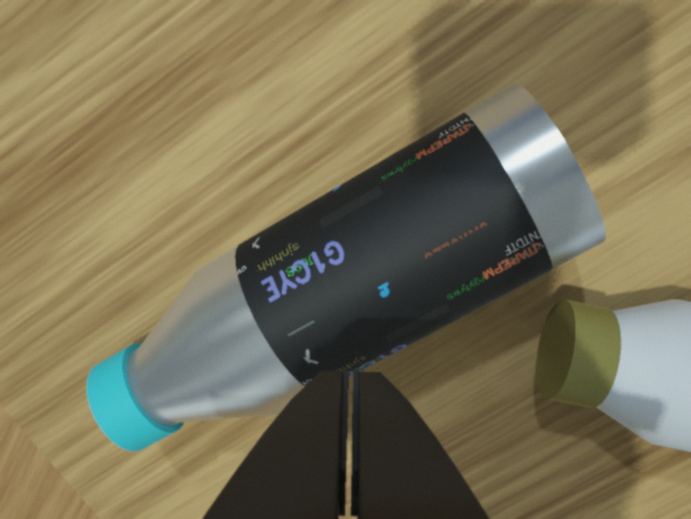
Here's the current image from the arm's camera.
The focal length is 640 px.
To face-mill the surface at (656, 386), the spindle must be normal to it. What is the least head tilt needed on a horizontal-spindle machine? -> 67 deg
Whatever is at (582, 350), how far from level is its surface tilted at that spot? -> 23 deg
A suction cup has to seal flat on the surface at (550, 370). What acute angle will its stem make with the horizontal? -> 0 deg
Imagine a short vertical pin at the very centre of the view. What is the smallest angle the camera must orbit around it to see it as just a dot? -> 15 deg
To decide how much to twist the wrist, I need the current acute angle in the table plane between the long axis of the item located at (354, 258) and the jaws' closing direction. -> 32 deg
